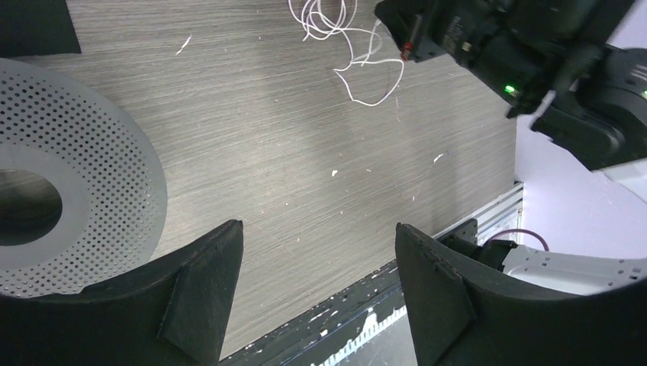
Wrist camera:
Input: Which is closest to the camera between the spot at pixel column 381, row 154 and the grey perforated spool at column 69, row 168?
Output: the grey perforated spool at column 69, row 168
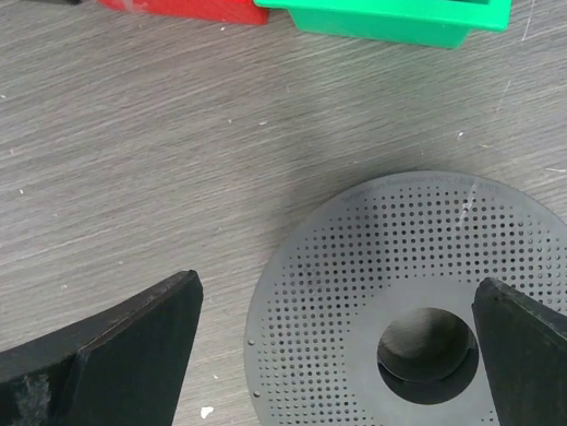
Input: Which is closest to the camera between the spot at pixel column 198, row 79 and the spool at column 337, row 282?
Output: the spool at column 337, row 282
